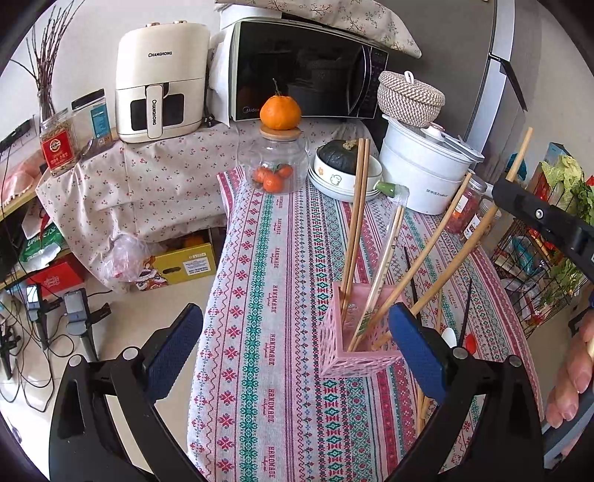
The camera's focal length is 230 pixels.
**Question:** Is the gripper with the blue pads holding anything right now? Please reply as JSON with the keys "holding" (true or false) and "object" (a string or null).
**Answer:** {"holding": false, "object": null}

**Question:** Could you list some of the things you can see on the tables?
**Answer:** Air fryer, microwave, squashes, glass jars, white cooker, woven basket, pink basket, wooden sticks

**Question:** What is the distance between the camera and point (430, 183)?
**Answer:** 42.0 centimeters.

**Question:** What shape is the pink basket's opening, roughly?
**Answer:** Roughly rectangular

**Question:** Please report the distance between the lens and point (306, 62).
**Answer:** 41.8 centimeters.

**Question:** From the viewpoint of this shot, is the white cooker at (427, 167) under 70 centimeters away? Return a boolean.
**Answer:** True

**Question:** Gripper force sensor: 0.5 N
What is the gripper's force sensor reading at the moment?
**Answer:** 0.5 N

